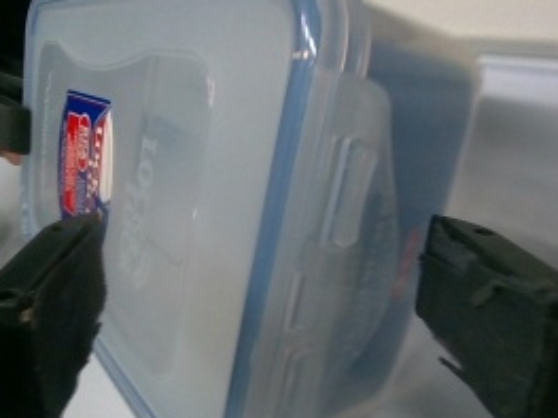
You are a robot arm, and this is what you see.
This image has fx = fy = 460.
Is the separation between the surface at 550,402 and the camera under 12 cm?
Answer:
Yes.
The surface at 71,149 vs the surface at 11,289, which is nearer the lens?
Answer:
The surface at 11,289.
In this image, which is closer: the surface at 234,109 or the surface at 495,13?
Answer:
The surface at 234,109.
